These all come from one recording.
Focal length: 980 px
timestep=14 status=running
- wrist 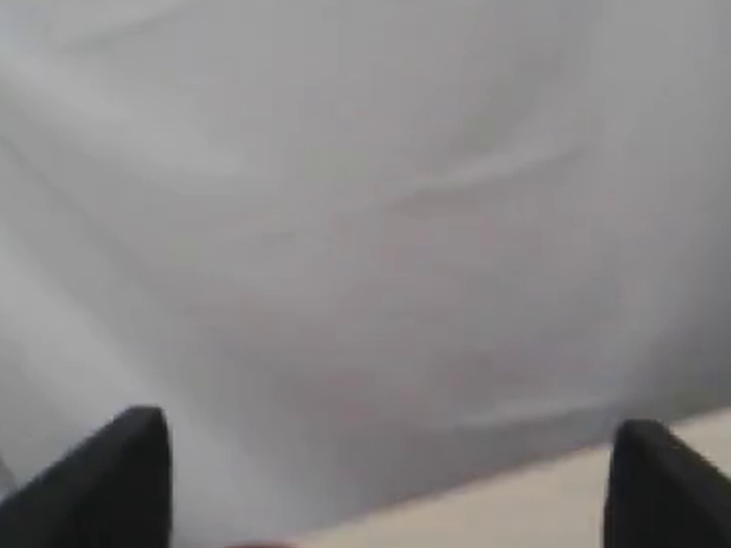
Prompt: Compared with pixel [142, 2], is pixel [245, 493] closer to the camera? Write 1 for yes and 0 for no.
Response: 0

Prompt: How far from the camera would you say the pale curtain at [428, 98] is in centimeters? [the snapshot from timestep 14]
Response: 63.1

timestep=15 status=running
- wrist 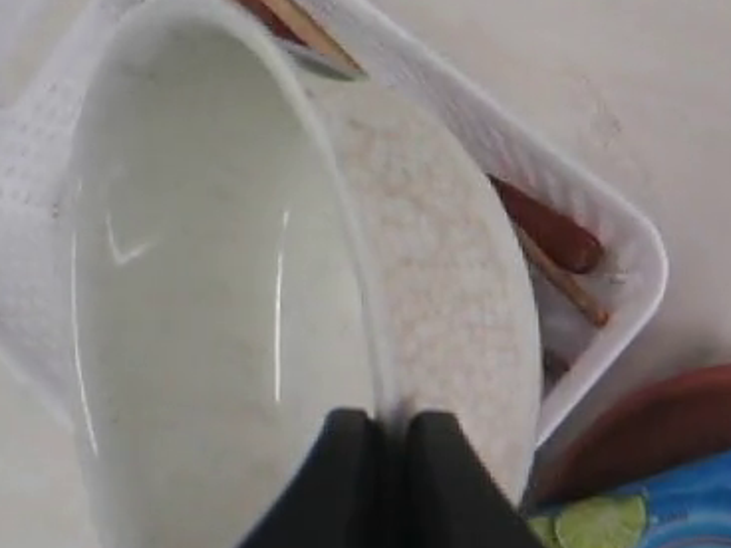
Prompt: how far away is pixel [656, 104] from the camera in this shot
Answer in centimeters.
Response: 32.1

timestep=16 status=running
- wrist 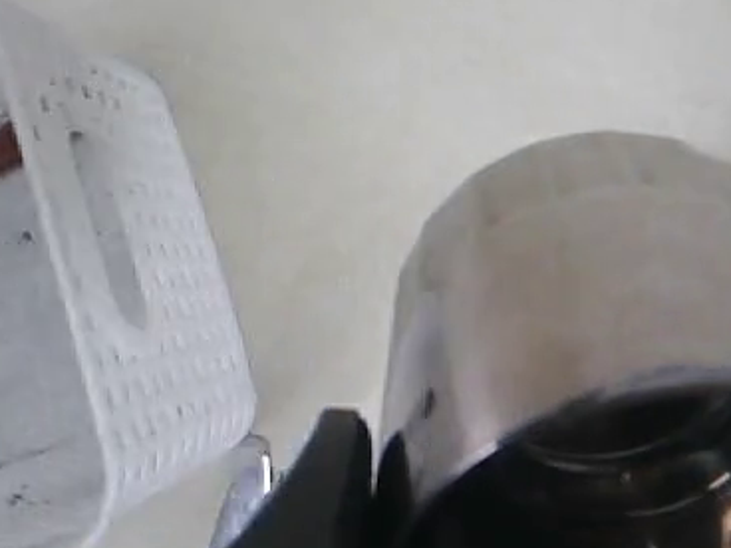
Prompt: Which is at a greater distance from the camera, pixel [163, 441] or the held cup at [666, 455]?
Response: pixel [163, 441]

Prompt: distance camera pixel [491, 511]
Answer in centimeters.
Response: 9.3

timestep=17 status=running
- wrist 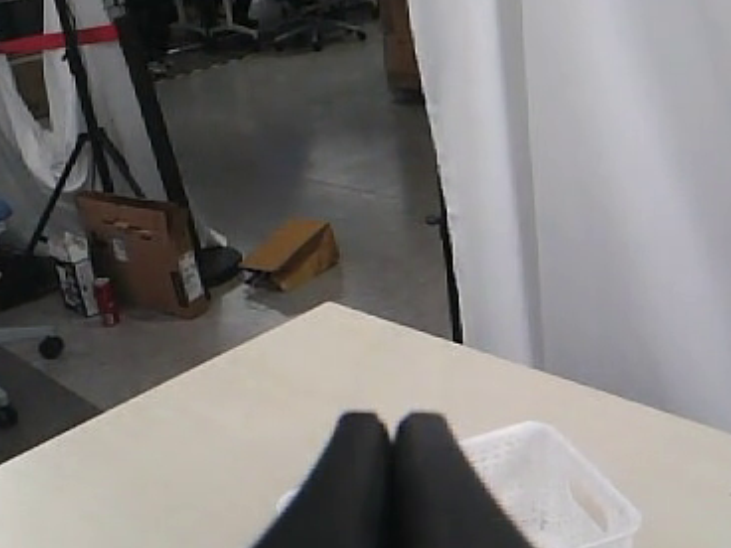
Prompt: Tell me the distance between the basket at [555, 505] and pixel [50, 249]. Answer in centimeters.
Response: 242.7

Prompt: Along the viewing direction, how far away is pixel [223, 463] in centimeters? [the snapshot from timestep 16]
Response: 29.7

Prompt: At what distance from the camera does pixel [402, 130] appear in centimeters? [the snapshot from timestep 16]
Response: 27.9

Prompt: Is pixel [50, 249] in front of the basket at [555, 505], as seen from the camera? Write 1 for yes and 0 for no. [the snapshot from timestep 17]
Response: 0

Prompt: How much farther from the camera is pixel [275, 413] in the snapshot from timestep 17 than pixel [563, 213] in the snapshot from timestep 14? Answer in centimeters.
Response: 31.9

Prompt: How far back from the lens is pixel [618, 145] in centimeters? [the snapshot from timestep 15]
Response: 32.4

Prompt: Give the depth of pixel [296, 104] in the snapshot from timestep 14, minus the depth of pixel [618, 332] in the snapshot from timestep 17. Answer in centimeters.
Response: -67.2

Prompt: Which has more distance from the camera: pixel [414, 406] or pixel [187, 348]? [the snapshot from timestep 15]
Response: pixel [187, 348]

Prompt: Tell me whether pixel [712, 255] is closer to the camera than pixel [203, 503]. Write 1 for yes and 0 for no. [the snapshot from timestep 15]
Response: 0

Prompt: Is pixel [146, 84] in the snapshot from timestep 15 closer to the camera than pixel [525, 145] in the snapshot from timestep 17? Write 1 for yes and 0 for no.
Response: 1

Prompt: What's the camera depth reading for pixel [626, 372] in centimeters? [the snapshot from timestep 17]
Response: 132.3

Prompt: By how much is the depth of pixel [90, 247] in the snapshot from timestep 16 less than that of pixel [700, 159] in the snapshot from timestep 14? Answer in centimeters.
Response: 42.8

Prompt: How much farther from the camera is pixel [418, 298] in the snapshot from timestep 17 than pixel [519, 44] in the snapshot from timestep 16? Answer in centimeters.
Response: 241.4

